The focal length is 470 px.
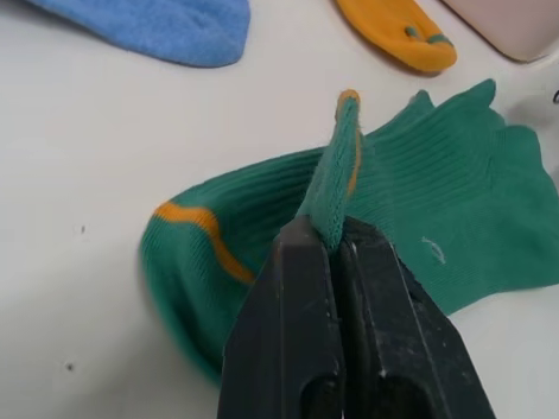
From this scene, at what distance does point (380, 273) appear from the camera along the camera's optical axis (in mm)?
72

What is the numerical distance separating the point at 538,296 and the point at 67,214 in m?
0.190

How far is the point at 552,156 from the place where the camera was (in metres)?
0.292

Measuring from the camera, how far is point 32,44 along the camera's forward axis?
0.535 ft

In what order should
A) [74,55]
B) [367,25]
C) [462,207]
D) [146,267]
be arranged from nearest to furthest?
[146,267]
[74,55]
[462,207]
[367,25]

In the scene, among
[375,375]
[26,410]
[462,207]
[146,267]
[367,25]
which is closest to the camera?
[375,375]

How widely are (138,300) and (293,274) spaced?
0.239 feet

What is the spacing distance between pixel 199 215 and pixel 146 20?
97mm

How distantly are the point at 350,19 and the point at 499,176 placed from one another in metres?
0.127

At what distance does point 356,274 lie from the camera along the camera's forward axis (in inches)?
2.83

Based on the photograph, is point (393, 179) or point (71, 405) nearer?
point (71, 405)

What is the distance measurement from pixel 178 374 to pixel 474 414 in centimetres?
8.5

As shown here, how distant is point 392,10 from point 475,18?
0.099 meters

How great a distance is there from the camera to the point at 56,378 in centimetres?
11.2

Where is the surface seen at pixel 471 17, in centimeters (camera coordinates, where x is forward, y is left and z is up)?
(35.7, -15.0, 15.0)

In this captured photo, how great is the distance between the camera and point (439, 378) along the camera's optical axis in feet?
0.194

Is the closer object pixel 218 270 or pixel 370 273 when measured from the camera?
pixel 370 273

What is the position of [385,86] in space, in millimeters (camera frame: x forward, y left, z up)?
(253, -57, 67)

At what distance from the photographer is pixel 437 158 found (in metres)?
0.203

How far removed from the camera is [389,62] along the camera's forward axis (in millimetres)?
271

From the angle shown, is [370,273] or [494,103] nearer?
[370,273]

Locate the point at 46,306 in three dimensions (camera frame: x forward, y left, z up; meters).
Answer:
(0.119, 0.058, -0.024)

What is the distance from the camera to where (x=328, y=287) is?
68mm
